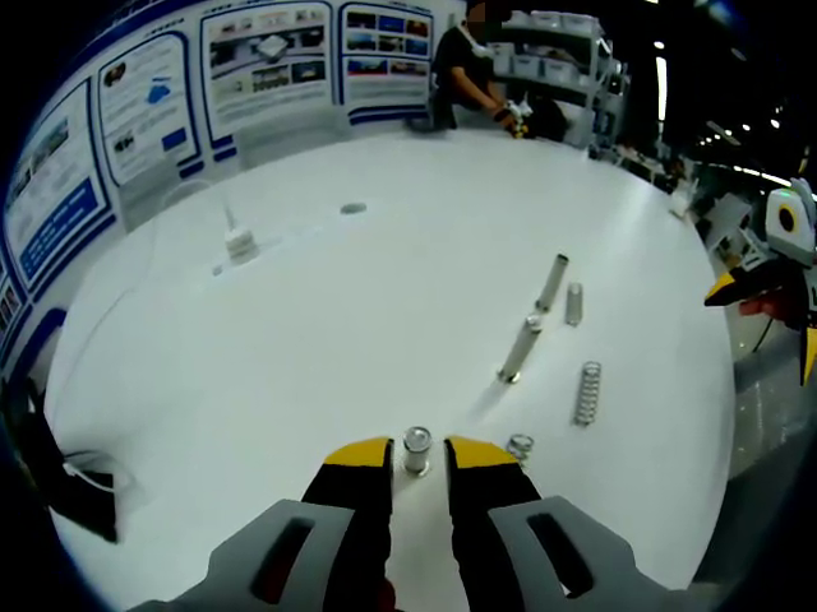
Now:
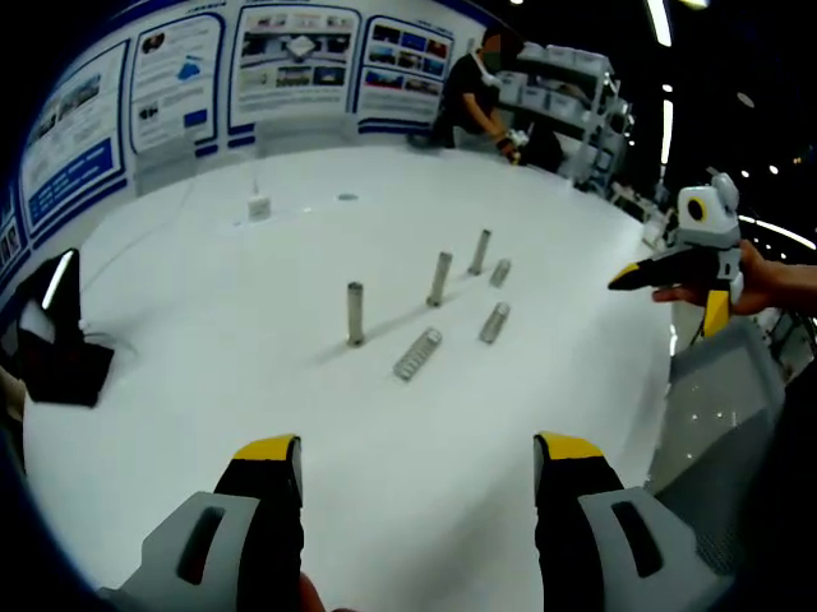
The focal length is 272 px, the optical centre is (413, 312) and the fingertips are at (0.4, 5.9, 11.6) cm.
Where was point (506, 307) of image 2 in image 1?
[596, 367]
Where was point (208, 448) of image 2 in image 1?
out of view
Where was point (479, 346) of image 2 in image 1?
[577, 431]
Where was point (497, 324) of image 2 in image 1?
[589, 393]
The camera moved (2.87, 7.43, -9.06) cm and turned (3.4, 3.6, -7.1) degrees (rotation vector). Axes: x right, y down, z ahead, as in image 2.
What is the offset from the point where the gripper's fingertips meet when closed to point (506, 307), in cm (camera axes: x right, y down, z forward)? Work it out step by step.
Match in image 1: (596, 367)
Lens distortion: too large to triangulate
Depth ≈ 26.9 cm
Right of the camera ≈ 9.6 cm
Down from the camera ≈ -0.5 cm
Offset = (right, down, depth) − fingertips = (9.6, -0.5, 26.9) − (0.4, 5.9, 11.6) = (9.2, -6.4, 15.3) cm
If I closed now, would that point be between the fingertips? no
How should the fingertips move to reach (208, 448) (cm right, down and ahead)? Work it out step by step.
Match in image 1: out of view, so can't triangulate
Depth ≈ 13.1 cm
Right of the camera ≈ -14.2 cm
Down from the camera ≈ 9.5 cm
Offset = (right, down, depth) − fingertips = (-14.2, 9.5, 13.1) − (0.4, 5.9, 11.6) = (-14.6, 3.6, 1.5) cm
If I closed now, would that point be between the fingertips? no
